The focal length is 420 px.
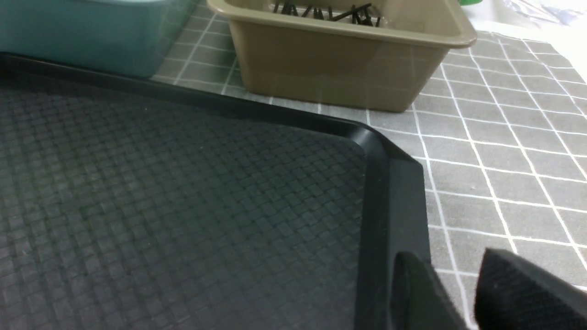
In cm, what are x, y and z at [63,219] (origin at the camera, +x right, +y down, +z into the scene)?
(-15.2, 3.0, 26.6)

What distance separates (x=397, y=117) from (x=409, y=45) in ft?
0.279

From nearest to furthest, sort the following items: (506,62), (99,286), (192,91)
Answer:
(99,286), (192,91), (506,62)

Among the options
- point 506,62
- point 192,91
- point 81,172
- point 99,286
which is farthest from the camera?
point 506,62

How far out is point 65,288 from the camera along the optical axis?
23.0cm

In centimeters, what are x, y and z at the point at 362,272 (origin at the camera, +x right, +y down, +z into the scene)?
(3.7, 6.1, 25.3)

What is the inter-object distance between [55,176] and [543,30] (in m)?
0.666

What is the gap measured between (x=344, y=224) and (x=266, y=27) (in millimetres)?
172

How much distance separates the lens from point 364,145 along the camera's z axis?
0.356 m

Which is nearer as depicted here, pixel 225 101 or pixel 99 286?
pixel 99 286

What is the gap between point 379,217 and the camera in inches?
10.80

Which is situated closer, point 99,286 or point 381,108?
point 99,286

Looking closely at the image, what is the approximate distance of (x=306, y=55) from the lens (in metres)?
0.359

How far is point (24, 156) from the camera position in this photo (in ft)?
1.002

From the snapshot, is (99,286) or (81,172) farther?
(81,172)

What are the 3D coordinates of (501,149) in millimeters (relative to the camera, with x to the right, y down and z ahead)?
(182, -21, 382)

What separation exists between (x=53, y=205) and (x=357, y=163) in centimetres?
22.0

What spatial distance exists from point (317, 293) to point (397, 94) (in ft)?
0.711

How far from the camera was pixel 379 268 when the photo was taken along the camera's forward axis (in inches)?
9.57

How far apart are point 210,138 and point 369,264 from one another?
0.170 m

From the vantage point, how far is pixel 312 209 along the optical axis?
11.67 inches

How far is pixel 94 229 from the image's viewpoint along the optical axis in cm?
26.3

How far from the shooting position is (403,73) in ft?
1.191
